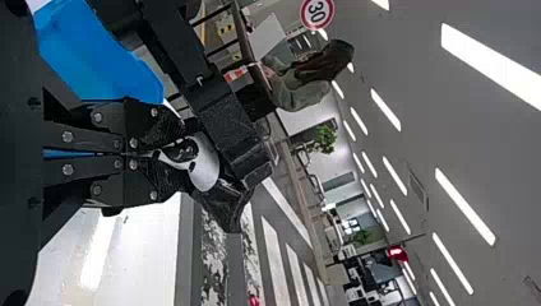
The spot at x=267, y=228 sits 3.96 m from the camera.
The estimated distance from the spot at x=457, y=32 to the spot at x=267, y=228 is 3.19 m.
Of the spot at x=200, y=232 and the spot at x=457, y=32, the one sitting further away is the spot at x=457, y=32.
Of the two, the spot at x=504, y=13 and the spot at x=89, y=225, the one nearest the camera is the spot at x=89, y=225.
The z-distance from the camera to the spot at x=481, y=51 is 2.33 m.
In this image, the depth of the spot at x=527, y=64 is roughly 2.04 m.
